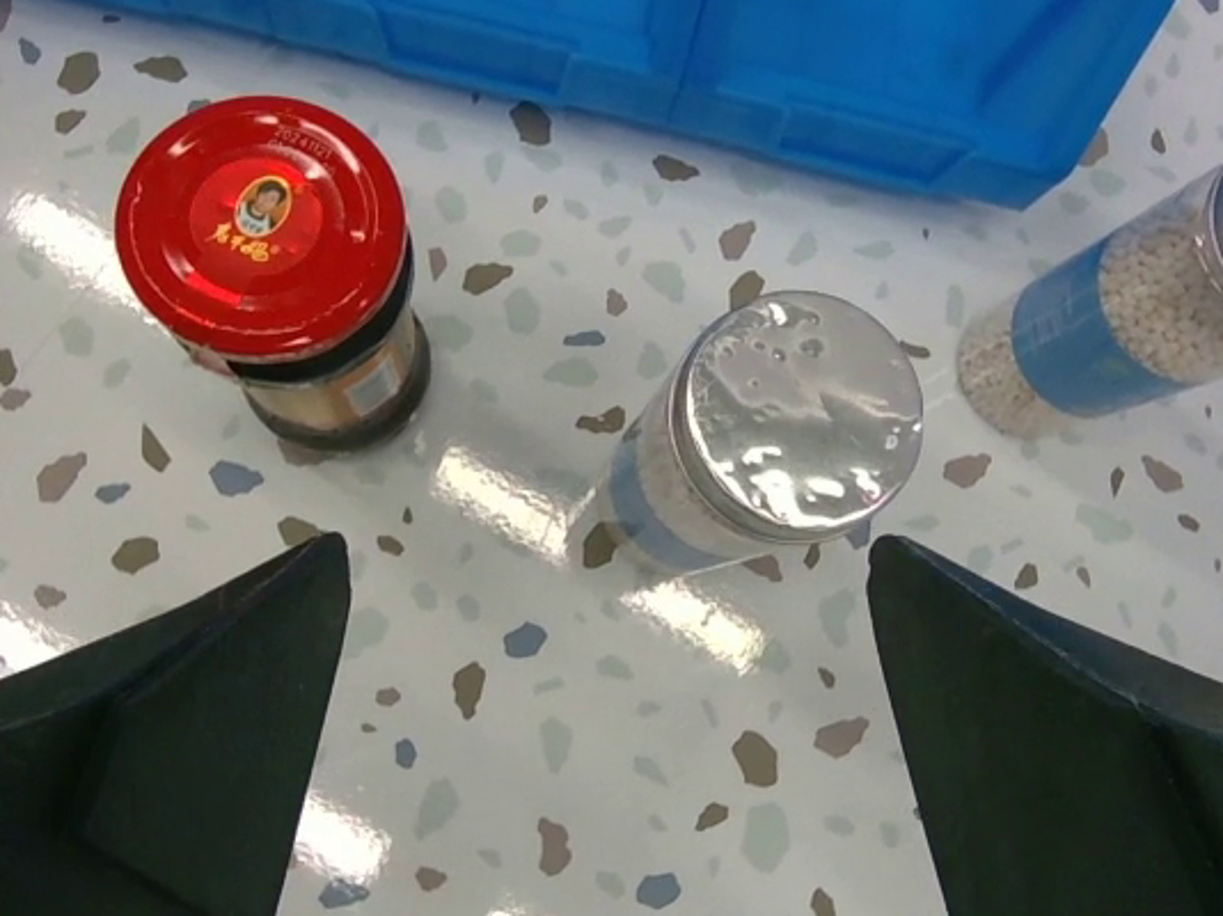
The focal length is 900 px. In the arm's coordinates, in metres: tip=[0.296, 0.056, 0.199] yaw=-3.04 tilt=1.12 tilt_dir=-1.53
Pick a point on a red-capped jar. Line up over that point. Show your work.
Red-capped jar: at (264, 241)
Spot straight below the gripper: (541, 620)
Error right in the picture ≈ -0.074 m
Error up in the picture ≈ 0.078 m
Picture right, in the arm's axes = (cos(yaw), sin(yaw)) = (cos(-3.04), sin(-3.04)) = (-0.995, -0.101)
Picture up, in the arm's axes = (-sin(yaw), cos(yaw)) = (0.101, -0.995)
Move = error right * picture right + error up * picture up = -0.074 * (-0.995, -0.101) + 0.078 * (0.101, -0.995) = (0.082, -0.070) m
Goal = tip + move = (0.296, 0.056) + (0.082, -0.070) = (0.378, -0.014) m
Length of the move = sqrt(0.082^2 + (-0.070)^2) = 0.108 m
Lined up before the move (within 0.02 m)? 0.108 >= 0.02, so no
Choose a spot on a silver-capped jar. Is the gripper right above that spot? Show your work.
Silver-capped jar: at (772, 445)
Spot straight below the gripper: (541, 620)
Error right in the picture ≈ 0.041 m
Error up in the picture ≈ 0.031 m
Picture right, in the arm's axes = (cos(yaw), sin(yaw)) = (cos(-3.04), sin(-3.04)) = (-0.995, -0.101)
Picture up, in the arm's axes = (-sin(yaw), cos(yaw)) = (0.101, -0.995)
Move = error right * picture right + error up * picture up = 0.041 * (-0.995, -0.101) + 0.031 * (0.101, -0.995) = (-0.038, -0.035) m
Goal = tip + move = (0.296, 0.056) + (-0.038, -0.035) = (0.258, 0.021) m
Length of the move = sqrt((-0.038)^2 + (-0.035)^2) = 0.052 m
Lined up (within 0.02 m)? 0.052 >= 0.02, so no
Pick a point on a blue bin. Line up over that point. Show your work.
Blue bin: at (935, 40)
Spot straight below the gripper: (541, 620)
Error right in the picture ≈ 0.171 m
Error up in the picture ≈ 0.260 m
Picture right, in the arm's axes = (cos(yaw), sin(yaw)) = (cos(-3.04), sin(-3.04)) = (-0.995, -0.101)
Picture up, in the arm's axes = (-sin(yaw), cos(yaw)) = (0.101, -0.995)
Move = error right * picture right + error up * picture up = 0.171 * (-0.995, -0.101) + 0.260 * (0.101, -0.995) = (-0.144, -0.276) m
Goal = tip + move = (0.296, 0.056) + (-0.144, -0.276) = (0.152, -0.220) m
Length of the move = sqrt((-0.144)^2 + (-0.276)^2) = 0.311 m
Lined up before the move (within 0.02 m)? 0.311 >= 0.02, so no
